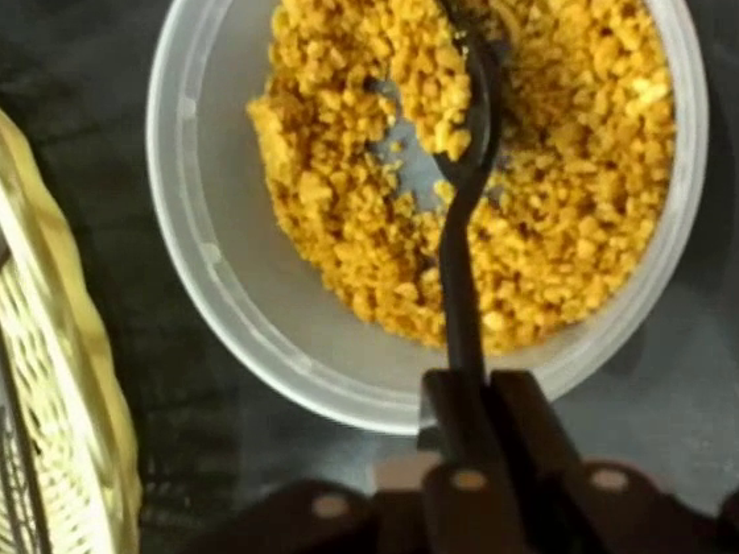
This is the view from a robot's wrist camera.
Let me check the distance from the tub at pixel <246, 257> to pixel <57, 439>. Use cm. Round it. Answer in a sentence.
As the crow flies, the tub at pixel <246, 257> to pixel <57, 439> is 11 centimeters.

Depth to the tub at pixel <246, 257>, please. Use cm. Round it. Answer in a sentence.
The camera sees the tub at pixel <246, 257> at a depth of 23 centimeters.

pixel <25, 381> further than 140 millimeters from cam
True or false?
True

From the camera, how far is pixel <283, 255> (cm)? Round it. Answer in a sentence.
Pixel <283, 255> lies at roughly 23 centimeters from the camera.

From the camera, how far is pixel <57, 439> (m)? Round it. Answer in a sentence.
Along the camera's viewing axis, pixel <57, 439> is 0.30 meters out.

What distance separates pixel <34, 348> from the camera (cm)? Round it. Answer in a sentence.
The distance from the camera to pixel <34, 348> is 29 centimeters.

